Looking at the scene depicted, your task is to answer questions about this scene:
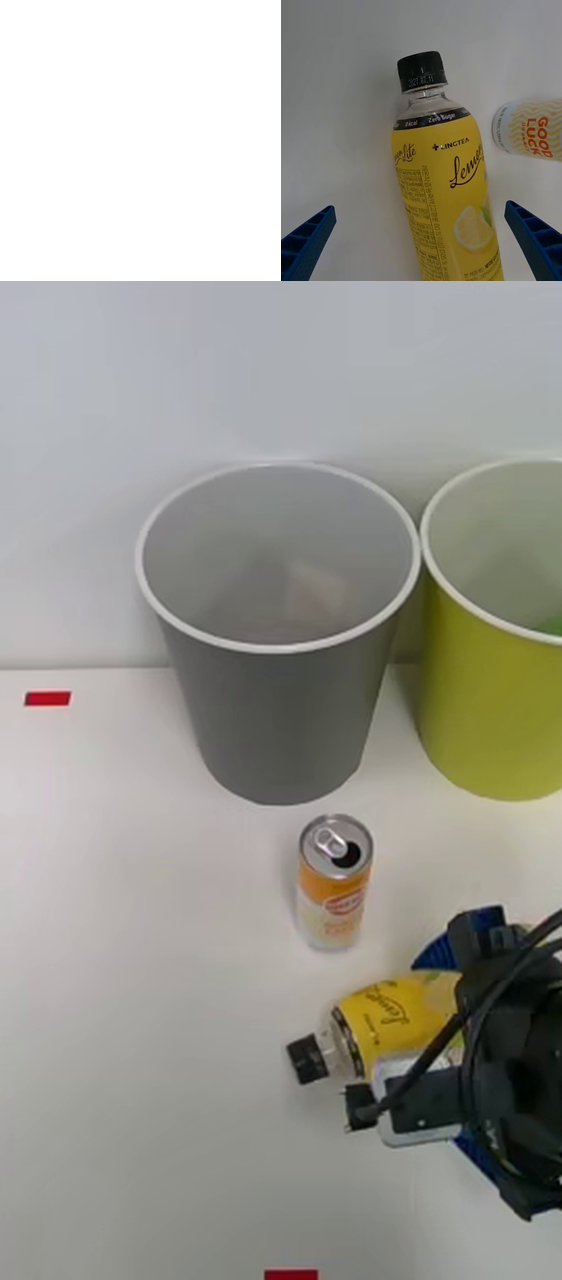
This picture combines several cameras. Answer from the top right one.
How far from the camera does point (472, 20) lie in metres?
0.208

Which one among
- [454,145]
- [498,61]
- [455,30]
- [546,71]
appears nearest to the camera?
[454,145]

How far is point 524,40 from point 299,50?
0.683ft

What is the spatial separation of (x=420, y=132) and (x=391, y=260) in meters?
0.125

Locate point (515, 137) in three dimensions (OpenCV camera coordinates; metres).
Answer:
(0.080, -0.003, 0.196)

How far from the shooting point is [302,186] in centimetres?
16.3

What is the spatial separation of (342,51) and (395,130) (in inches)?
2.86

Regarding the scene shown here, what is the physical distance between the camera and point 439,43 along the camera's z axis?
0.197 m

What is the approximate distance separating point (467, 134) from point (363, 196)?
9.7 cm

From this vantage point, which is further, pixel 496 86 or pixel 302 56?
pixel 496 86

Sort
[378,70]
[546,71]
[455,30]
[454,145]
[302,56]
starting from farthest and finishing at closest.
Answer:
[546,71] → [455,30] → [378,70] → [302,56] → [454,145]

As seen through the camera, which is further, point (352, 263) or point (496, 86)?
point (496, 86)

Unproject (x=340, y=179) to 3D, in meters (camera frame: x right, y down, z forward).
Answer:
(-0.062, 0.030, 0.172)

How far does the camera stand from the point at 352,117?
0.566ft

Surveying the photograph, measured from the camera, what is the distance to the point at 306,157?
6.38 inches

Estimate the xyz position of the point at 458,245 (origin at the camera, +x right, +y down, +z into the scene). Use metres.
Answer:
(0.023, 0.066, 0.145)

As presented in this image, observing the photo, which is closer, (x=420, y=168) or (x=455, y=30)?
(x=420, y=168)

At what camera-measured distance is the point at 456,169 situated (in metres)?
0.137

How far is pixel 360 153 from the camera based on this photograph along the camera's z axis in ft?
0.580

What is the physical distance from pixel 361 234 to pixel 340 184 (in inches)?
1.77

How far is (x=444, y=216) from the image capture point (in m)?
0.142

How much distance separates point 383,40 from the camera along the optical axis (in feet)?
0.583

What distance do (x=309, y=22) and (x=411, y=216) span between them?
150mm
